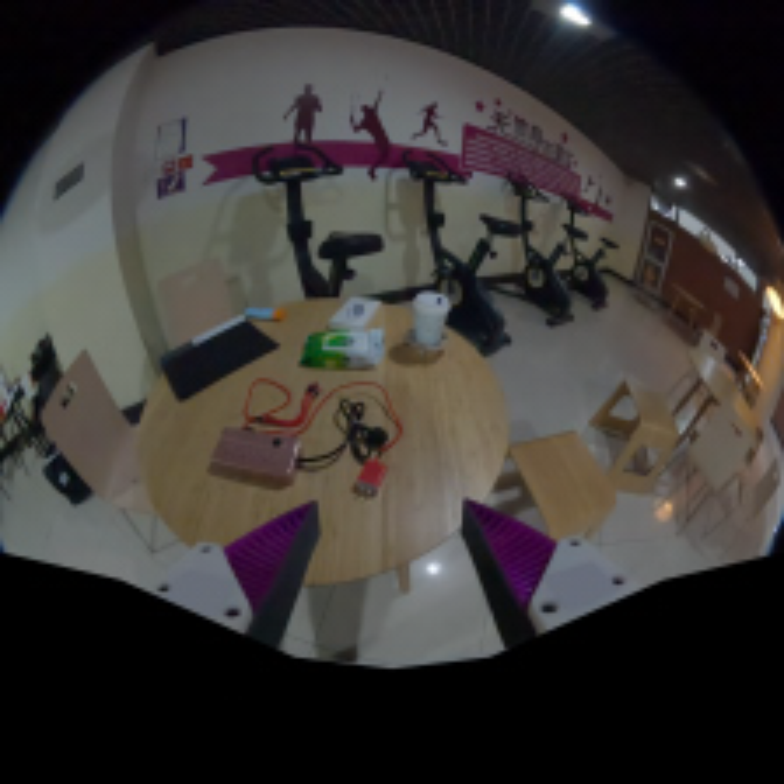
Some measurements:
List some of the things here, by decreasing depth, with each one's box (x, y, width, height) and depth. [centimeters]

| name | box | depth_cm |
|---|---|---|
| black exercise bike | [564, 196, 56, 112] | 348.1 |
| black exercise bike | [494, 175, 80, 151] | 296.1 |
| black exercise bike | [402, 150, 120, 204] | 236.0 |
| black exercise bike | [252, 144, 133, 154] | 138.8 |
| wooden chair | [158, 262, 76, 88] | 130.3 |
| white box | [329, 298, 53, 31] | 90.9 |
| green wipes package | [301, 329, 84, 39] | 73.9 |
| white cup | [413, 290, 39, 56] | 70.0 |
| black folder | [161, 322, 119, 77] | 68.4 |
| black cable | [298, 399, 90, 70] | 56.2 |
| pink power bank | [210, 427, 91, 63] | 48.2 |

